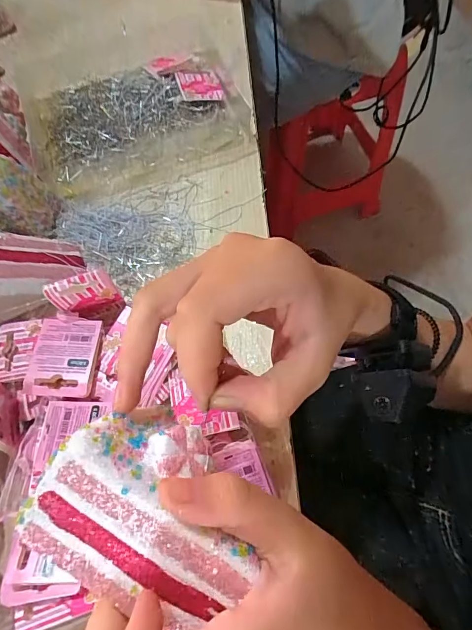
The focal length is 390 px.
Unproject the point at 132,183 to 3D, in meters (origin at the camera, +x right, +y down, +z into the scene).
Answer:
(-0.102, -0.130, 0.387)

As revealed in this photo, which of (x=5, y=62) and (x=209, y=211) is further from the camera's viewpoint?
(x=5, y=62)

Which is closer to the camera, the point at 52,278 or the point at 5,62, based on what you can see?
the point at 52,278

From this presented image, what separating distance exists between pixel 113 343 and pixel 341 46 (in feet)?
2.09

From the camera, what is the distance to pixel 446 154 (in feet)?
3.86

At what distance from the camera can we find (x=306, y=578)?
141mm

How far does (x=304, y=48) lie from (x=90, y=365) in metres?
0.62

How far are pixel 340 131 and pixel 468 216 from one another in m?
0.46

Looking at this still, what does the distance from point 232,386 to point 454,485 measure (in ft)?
0.92

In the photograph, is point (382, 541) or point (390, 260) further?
point (390, 260)

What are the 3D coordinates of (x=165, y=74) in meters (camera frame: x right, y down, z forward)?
(-0.075, -0.258, 0.420)

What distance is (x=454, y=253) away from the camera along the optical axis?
115.7 centimetres

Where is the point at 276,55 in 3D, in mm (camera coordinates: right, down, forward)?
(67, -428, 646)

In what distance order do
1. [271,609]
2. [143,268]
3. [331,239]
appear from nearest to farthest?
[271,609], [143,268], [331,239]

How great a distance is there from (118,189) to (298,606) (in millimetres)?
364

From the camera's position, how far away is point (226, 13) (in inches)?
18.80

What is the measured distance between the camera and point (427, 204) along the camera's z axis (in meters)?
1.14

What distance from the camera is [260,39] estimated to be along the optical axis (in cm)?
59.4

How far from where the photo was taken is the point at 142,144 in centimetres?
40.2

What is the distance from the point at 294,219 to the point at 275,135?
0.31 m

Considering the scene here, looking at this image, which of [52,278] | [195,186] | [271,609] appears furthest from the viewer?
[195,186]

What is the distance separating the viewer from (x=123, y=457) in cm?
14.7

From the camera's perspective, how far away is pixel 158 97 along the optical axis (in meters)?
0.41
